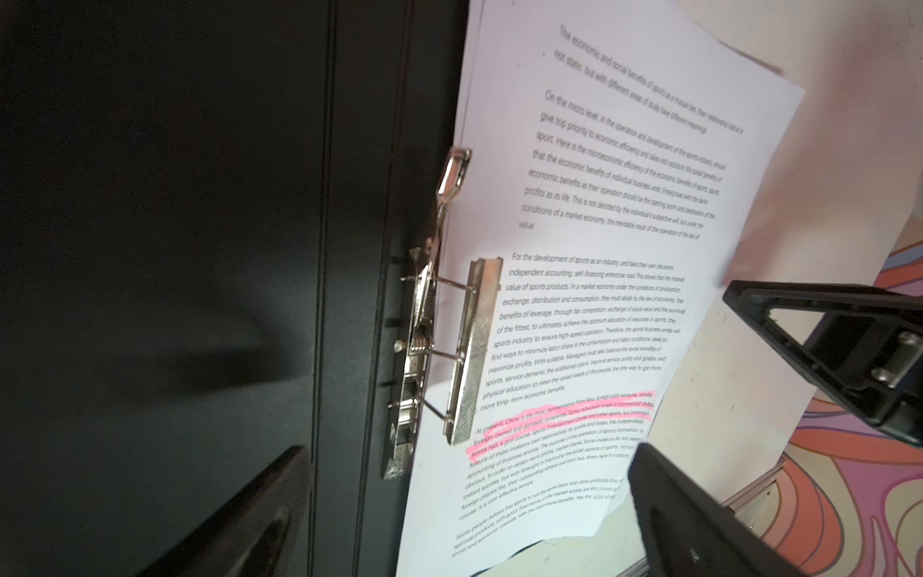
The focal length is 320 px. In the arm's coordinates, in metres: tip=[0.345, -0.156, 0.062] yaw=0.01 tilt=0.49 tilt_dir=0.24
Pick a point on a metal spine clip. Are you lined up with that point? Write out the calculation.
Metal spine clip: pixel (469, 349)
Going straight down, the gripper lands at: (411, 383)
Error right in the image ≈ 0.015 m
Error up in the image ≈ 0.021 m
Image right, in the arm's axes = (cos(yaw), sin(yaw)) = (cos(0.01), sin(0.01)) = (1.000, 0.010)
Image up, in the arm's axes = (-sin(yaw), cos(yaw)) = (-0.010, 1.000)
Move = error right × image right + error up × image up = 0.015 × (1.000, 0.010) + 0.021 × (-0.010, 1.000) = (0.015, 0.021) m
Target = tip + move = (0.345, -0.156) + (0.015, 0.021) = (0.360, -0.135) m
Length of the move = √(0.015² + 0.021²) = 0.026 m
Lined up (within 0.02 m)? 0.026 ≥ 0.02, so no
